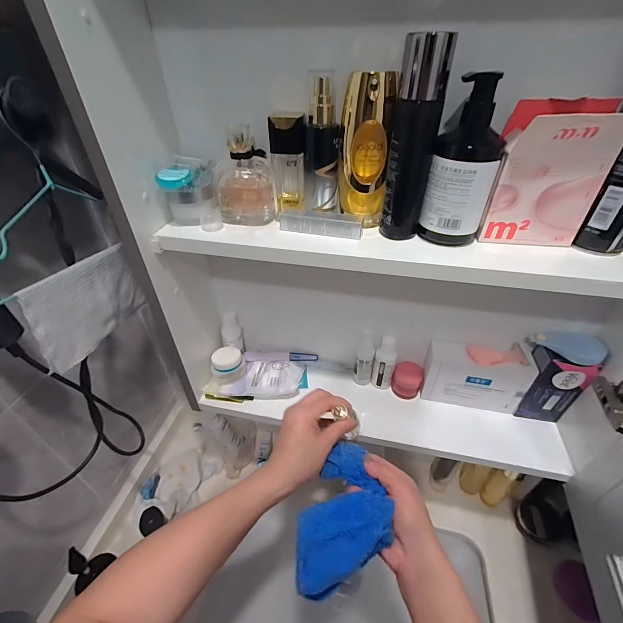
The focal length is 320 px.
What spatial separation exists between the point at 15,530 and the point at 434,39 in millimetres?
781

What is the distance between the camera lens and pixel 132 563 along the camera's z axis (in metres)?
0.295

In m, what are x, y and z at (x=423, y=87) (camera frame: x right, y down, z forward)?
(0.095, -0.191, 0.272)

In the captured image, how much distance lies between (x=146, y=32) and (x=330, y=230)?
0.883 ft

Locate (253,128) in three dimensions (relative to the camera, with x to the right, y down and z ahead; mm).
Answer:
(-67, -210, 366)

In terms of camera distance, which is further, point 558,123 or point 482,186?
point 482,186

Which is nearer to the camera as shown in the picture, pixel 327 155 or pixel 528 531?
pixel 327 155

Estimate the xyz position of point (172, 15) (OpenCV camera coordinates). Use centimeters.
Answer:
(-14.3, -30.3, 32.7)

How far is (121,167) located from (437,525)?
0.819m

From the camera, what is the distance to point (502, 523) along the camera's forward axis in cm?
65.2

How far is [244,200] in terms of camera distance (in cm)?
39.8

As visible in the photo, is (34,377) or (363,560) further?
(34,377)

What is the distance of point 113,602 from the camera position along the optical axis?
0.885 feet

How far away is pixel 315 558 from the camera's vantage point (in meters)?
0.295

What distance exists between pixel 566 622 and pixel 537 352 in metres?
0.481

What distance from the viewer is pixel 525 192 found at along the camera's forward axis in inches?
12.09

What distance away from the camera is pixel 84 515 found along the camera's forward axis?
576 mm

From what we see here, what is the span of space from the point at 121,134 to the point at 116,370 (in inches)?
17.89

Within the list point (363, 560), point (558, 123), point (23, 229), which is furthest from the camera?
point (23, 229)

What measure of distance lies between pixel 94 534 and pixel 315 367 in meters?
0.520

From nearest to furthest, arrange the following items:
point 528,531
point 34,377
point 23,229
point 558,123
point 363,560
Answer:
1. point 558,123
2. point 363,560
3. point 23,229
4. point 34,377
5. point 528,531

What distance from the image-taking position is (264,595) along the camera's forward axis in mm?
655

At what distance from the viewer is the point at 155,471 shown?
71.9 centimetres
